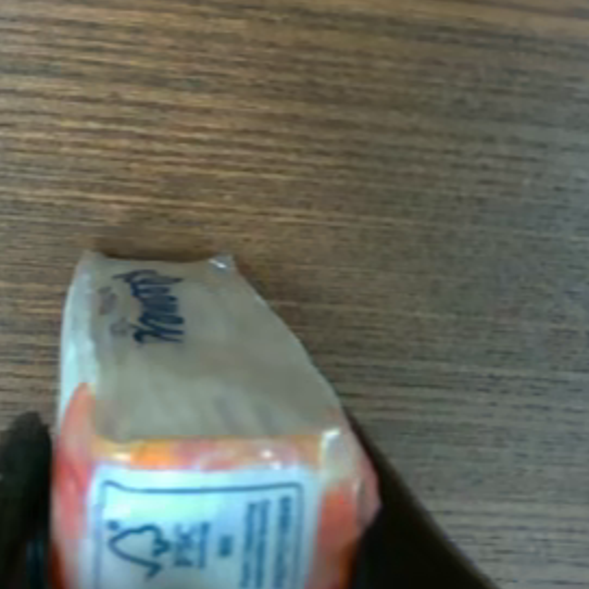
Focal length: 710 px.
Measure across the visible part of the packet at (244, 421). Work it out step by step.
Actual span ≈ 2.9 cm
Edge pixels: (57, 421), (346, 421)
Span in pixels = 346 − 57 = 289 px
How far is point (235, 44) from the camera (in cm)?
10.6
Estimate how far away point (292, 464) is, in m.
0.066
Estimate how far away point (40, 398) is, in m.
0.113
